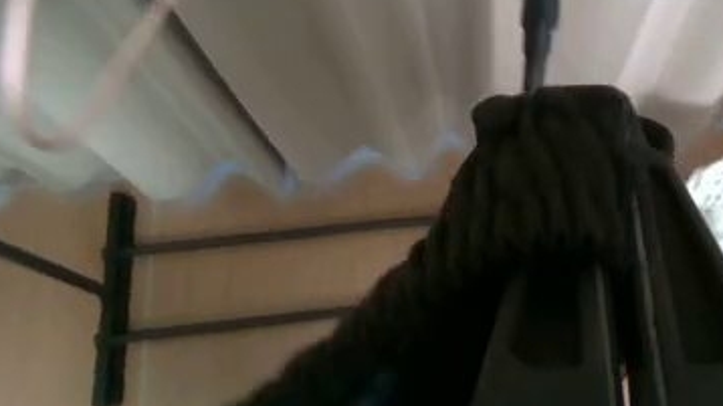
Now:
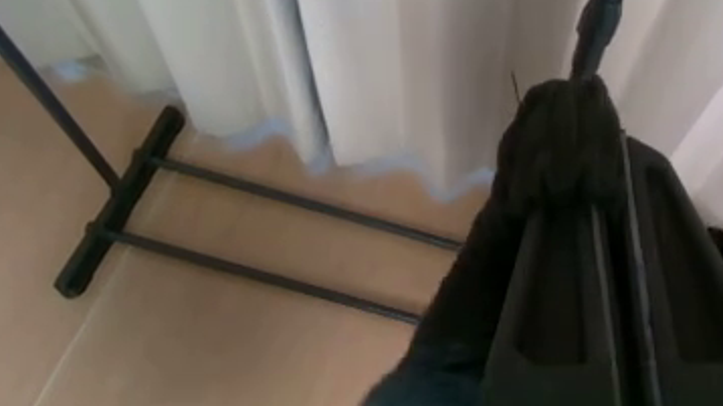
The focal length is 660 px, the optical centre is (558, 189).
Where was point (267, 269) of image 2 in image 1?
[283, 309]
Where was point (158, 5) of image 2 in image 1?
[62, 111]
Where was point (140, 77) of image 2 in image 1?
[70, 175]
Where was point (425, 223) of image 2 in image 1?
[409, 207]
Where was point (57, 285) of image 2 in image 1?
[95, 404]
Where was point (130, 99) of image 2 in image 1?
[69, 199]
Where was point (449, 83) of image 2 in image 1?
[387, 79]
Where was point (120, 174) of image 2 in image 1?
[99, 279]
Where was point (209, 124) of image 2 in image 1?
[160, 190]
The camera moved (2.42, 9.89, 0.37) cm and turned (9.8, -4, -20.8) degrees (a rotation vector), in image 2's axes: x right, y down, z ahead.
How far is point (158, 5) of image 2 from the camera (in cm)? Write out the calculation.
Same point in image 1: (62, 111)
Lens distortion: too large to triangulate
Depth ≈ 99.3 cm
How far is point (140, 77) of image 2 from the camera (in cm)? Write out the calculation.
Same point in image 1: (70, 175)
Lens distortion: too large to triangulate
Depth ≈ 126.5 cm
